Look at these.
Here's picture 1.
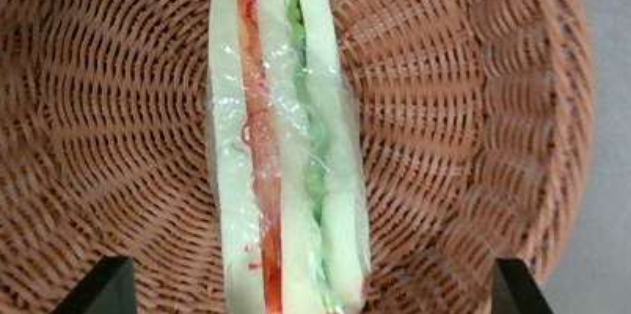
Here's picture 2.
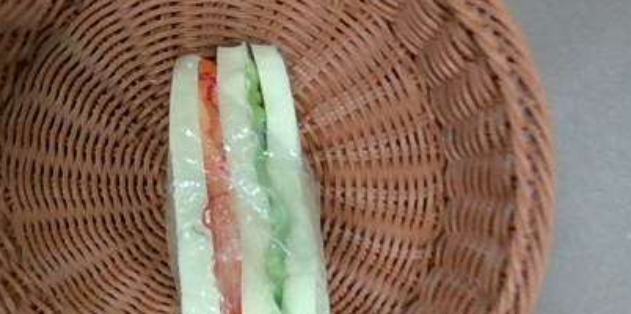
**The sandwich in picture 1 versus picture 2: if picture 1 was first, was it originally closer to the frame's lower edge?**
No.

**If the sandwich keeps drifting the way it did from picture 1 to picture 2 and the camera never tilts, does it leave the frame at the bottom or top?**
Bottom.

